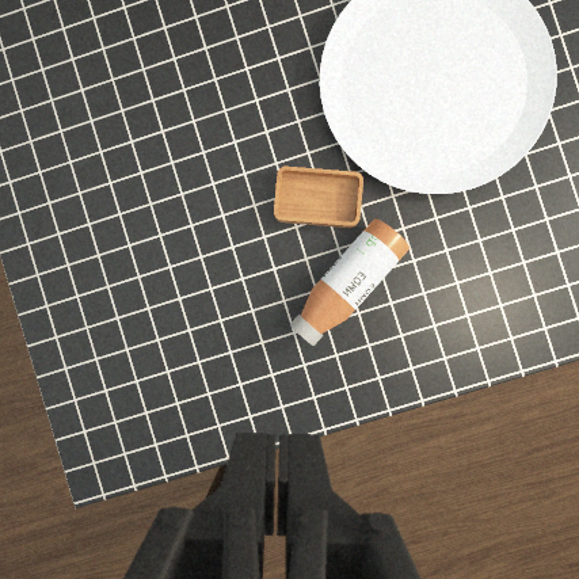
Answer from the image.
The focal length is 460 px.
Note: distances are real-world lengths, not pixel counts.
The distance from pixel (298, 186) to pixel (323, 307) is 12 centimeters.
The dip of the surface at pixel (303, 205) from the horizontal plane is 0 deg.
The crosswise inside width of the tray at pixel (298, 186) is 4 centimeters.
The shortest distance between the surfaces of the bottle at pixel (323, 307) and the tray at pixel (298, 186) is 1 centimeter.
